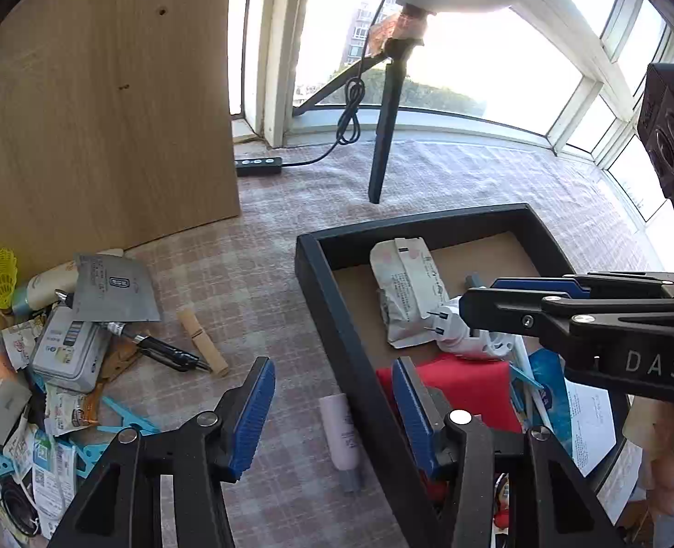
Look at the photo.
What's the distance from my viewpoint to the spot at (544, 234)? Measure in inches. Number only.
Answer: 11.1
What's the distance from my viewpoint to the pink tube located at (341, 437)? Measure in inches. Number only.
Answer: 6.2
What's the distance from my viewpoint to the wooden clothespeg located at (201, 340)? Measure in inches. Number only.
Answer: 7.0
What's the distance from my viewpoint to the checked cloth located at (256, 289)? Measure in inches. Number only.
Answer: 8.7
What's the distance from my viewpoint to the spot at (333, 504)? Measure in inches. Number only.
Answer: 5.7
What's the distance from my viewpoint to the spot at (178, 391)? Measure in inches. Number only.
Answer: 6.5
